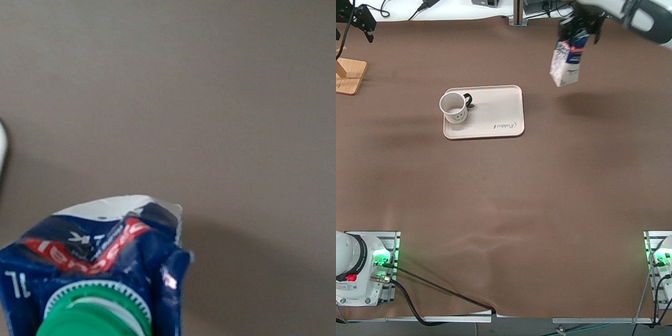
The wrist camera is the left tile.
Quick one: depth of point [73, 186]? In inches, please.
17.0 inches
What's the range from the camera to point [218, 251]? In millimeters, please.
432 millimeters
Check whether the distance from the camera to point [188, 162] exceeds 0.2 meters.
yes
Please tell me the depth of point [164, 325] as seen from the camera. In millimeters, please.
101 millimeters
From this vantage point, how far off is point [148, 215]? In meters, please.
0.128 meters
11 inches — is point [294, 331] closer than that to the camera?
no
